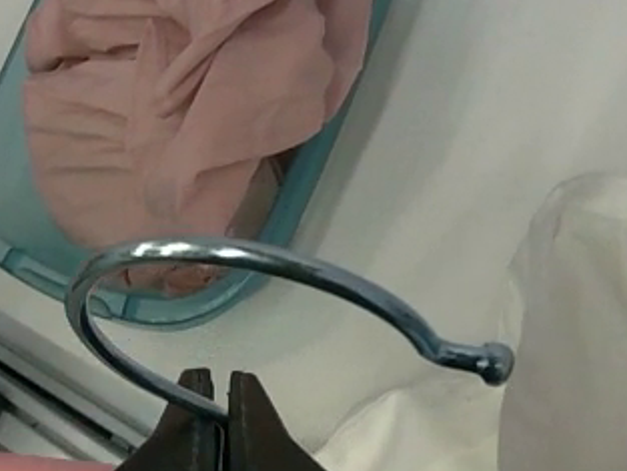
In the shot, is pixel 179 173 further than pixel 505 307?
No

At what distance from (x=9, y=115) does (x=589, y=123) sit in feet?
1.271

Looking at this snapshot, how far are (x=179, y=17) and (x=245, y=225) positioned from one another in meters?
0.119

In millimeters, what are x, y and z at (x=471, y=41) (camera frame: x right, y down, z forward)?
(105, -130, 550)

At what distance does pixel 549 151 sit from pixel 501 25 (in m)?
0.098

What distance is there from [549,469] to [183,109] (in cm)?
28.0

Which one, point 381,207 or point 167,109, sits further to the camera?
point 381,207

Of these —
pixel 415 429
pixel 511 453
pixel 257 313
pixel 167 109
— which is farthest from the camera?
pixel 257 313

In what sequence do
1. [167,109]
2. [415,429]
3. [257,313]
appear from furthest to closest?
[257,313]
[415,429]
[167,109]

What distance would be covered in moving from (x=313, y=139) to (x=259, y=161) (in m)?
0.046

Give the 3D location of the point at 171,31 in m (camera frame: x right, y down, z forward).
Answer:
(-0.082, -0.116, 0.448)

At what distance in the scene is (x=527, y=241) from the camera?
48.8 centimetres

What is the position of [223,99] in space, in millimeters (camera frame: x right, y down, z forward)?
(-47, -69, 404)

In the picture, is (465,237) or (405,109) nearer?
(465,237)

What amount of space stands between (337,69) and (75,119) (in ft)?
0.541

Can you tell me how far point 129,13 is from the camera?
1.592 ft

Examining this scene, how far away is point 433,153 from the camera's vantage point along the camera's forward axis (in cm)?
53.2

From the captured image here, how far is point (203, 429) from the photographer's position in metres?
0.111

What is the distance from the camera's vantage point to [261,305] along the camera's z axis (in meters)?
0.530

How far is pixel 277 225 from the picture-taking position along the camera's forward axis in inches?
17.86

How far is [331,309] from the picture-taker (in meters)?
0.516

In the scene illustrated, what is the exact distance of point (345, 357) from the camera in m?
0.503

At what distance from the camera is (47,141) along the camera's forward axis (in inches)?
19.82
